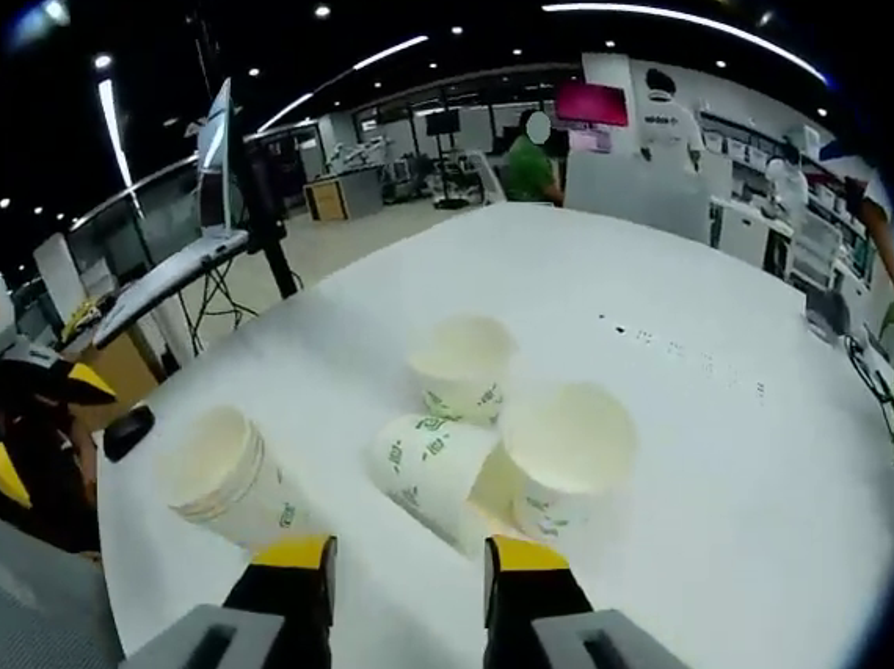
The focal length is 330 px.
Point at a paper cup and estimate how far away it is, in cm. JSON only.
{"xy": [460, 364], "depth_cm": 20.9}
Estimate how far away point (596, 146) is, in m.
1.792
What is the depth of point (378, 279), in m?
0.550
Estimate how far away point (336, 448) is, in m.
0.275
